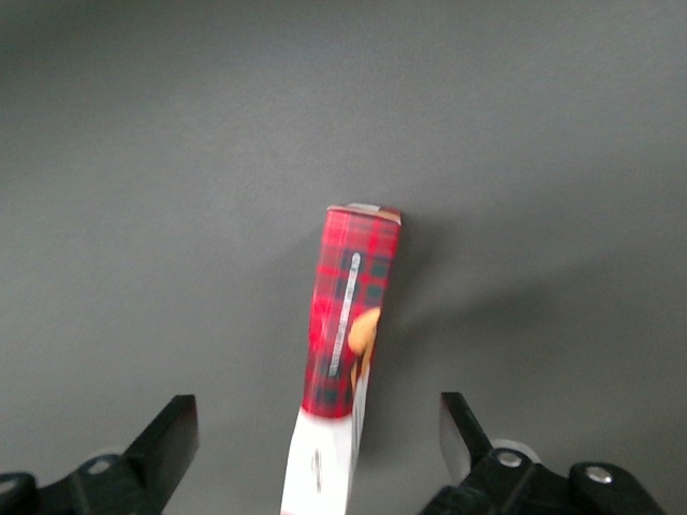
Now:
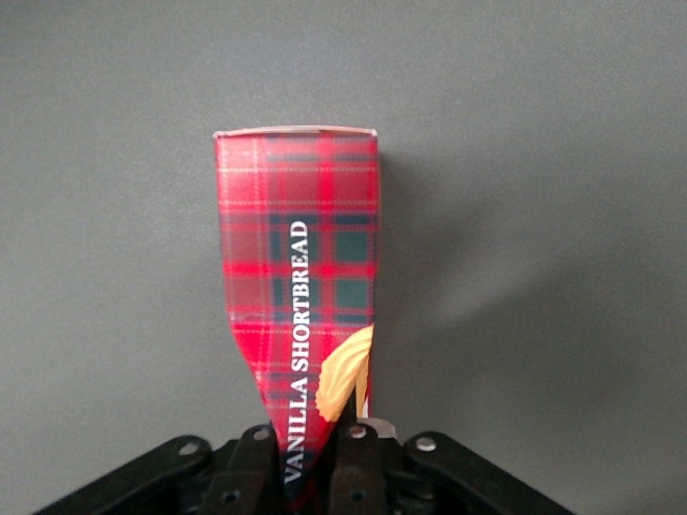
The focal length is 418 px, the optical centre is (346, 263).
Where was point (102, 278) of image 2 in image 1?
[191, 268]
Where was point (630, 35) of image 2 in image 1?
[534, 155]
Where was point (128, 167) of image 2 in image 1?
[218, 199]
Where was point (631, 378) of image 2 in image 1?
[524, 362]
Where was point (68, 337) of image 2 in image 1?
[162, 304]
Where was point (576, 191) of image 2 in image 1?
[498, 243]
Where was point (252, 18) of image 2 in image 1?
[309, 117]
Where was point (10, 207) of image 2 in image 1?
[136, 216]
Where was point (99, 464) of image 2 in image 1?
[172, 392]
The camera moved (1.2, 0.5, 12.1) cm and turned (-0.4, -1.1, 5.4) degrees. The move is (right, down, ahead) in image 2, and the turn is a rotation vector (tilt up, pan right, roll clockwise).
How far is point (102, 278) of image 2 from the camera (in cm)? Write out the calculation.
Same point in image 1: (191, 268)
Lens distortion: small
Without the rotation = (191, 268) rotated by (0.4, 1.1, -5.4) degrees = (201, 279)
Disparity in x = 201 - 102 = 99 px
Pixels from centre = 201 - 346 = -145 px
Depth = (focal length * move right - pixels from centre * move ahead) / disparity = (418 * 1.2 - (-145) * 12.1) / 99 = (501.6 - (-1754.5)) / 99 = 2256.1 / 99 = 22.8 cm
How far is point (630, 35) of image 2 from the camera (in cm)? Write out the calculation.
Same point in image 1: (534, 155)
Lens distortion: small
Without the rotation = (534, 155) rotated by (0.4, 1.1, -5.4) degrees = (533, 133)
Disparity in y = 133 - 35 = 98 px
Pixels from centre = 133 - 263 = -130 px
Depth = (focal length * move down - pixels from centre * move ahead) / disparity = (418 * 0.5 - (-130) * 12.1) / 98 = (209 - (-1573)) / 98 = 1782 / 98 = 18.2 cm
